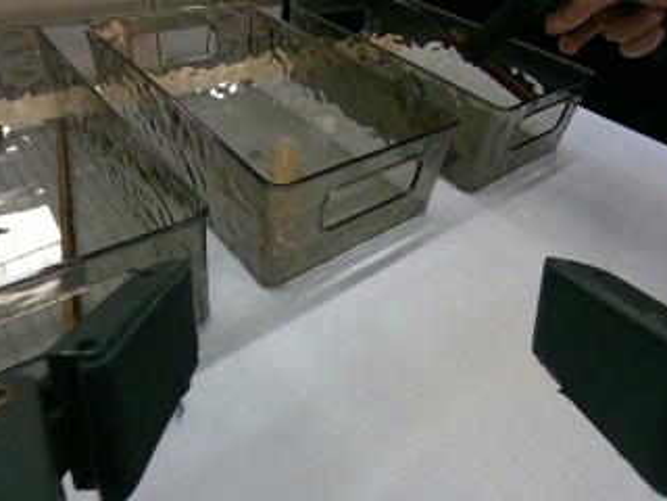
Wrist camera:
The surface at column 117, row 65 is at a depth of 0.319 m.
Of the surface at column 21, row 86 and the surface at column 276, row 239, the one nearer the lens is the surface at column 276, row 239.
In this image, the depth of the surface at column 426, row 406 is roughly 0.227 m.
The surface at column 384, row 443 sits 0.210 m from the camera.
The z-distance from the camera to the surface at column 578, row 418 is 0.233 m.
